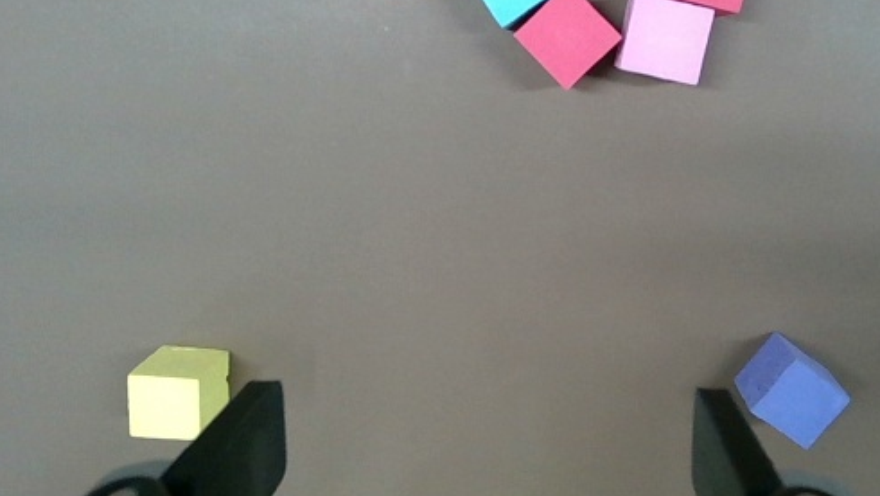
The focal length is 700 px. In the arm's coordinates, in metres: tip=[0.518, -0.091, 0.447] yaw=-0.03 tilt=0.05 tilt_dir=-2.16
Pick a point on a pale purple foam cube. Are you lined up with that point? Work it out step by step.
Pale purple foam cube: at (665, 31)
Where the gripper would land: (536, 163)
Error right in the picture ≈ 0.103 m
Error up in the picture ≈ 0.109 m
Picture right, in the arm's axes = (cos(yaw), sin(yaw)) = (cos(-0.03), sin(-0.03)) = (1.000, -0.030)
Picture up, in the arm's axes = (-sin(yaw), cos(yaw)) = (0.030, 1.000)
Move = error right · picture right + error up · picture up = 0.103 · (1.000, -0.030) + 0.109 · (0.030, 1.000) = (0.106, 0.106) m
New position = tip + move = (0.518, -0.091) + (0.106, 0.106) = (0.624, 0.015) m
Length of the move = √(0.106² + 0.106²) = 0.150 m
Lined up (within 0.02 m)? 0.150 ≥ 0.02, so no
